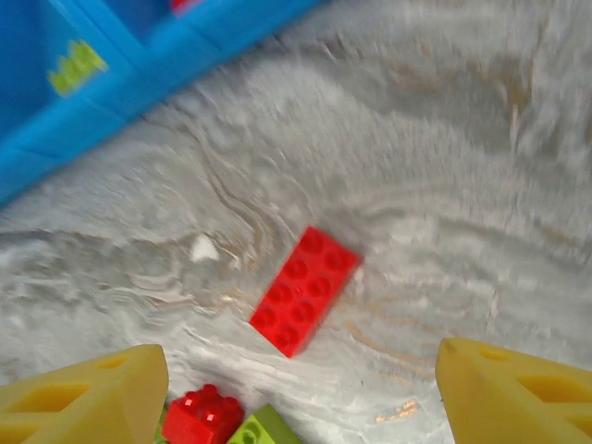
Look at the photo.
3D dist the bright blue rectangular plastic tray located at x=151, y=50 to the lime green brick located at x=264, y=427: 21.7 cm.
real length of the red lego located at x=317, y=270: 6.4 cm.
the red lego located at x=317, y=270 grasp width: 3.2 cm.
